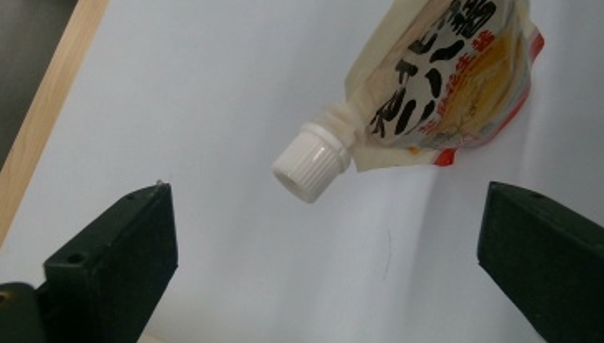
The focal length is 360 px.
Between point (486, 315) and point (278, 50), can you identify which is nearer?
point (486, 315)

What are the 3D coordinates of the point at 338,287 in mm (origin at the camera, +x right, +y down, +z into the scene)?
(23, 75, 232)

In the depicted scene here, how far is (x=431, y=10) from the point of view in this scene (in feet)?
0.352

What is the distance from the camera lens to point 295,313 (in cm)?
23.5

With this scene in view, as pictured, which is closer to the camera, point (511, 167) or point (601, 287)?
point (601, 287)

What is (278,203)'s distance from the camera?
0.261m

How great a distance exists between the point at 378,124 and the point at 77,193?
0.311 meters

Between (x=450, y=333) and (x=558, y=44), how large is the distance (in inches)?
7.46

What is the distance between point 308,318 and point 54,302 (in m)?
0.193

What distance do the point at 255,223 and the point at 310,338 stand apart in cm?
8.6

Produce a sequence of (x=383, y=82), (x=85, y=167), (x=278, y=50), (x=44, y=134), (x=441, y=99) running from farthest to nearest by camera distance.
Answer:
(x=44, y=134)
(x=85, y=167)
(x=278, y=50)
(x=441, y=99)
(x=383, y=82)

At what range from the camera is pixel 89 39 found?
38.9cm

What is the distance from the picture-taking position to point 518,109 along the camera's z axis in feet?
0.732

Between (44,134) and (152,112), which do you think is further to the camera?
(44,134)

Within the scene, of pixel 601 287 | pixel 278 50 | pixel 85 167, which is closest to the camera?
pixel 601 287

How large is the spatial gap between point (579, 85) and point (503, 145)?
0.181 ft

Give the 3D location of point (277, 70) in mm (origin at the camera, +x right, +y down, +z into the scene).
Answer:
(-20, -81, 294)

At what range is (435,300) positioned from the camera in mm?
212

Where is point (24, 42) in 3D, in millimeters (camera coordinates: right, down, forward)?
(-1101, -511, 1389)

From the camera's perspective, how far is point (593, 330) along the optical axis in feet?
0.211

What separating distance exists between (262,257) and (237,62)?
6.53 inches

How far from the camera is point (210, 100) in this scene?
306 mm

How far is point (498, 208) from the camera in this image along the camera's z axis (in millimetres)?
89
